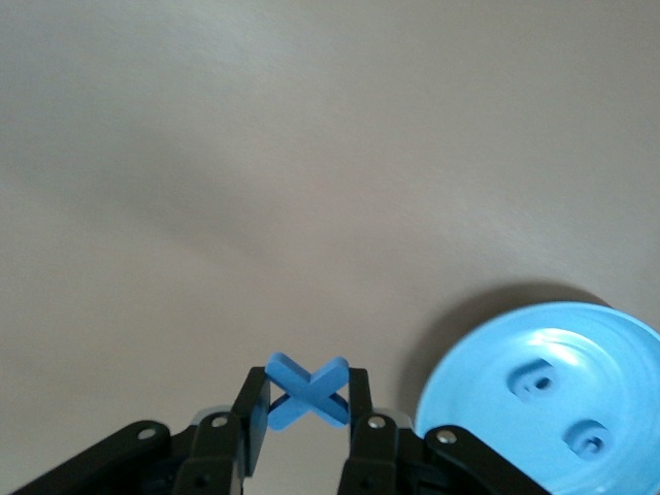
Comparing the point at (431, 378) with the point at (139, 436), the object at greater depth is the point at (431, 378).
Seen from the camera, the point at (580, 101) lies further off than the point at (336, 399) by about 0.11 m.
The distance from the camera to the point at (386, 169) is 0.28 m.
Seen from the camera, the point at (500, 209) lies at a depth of 0.28 m.
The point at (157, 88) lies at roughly 0.27 m from the camera.
